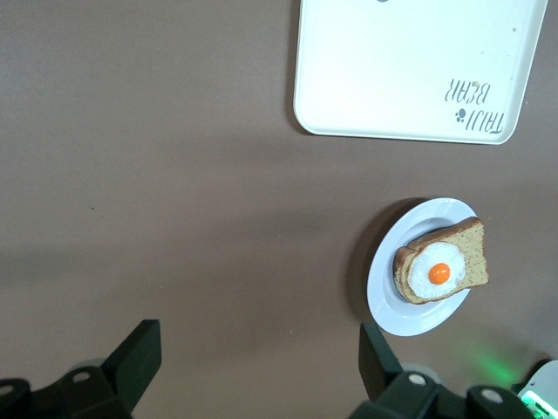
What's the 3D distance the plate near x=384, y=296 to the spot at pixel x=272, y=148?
Looks like 10.7 in.
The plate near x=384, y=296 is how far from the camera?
I'd say 19.4 in.
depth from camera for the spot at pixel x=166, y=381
16.5 in or so.
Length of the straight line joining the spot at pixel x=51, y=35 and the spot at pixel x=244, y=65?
That's roughly 6.8 in.
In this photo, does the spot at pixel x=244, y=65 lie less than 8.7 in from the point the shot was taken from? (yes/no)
No.
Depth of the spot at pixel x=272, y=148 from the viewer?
I'd say 15.4 in.
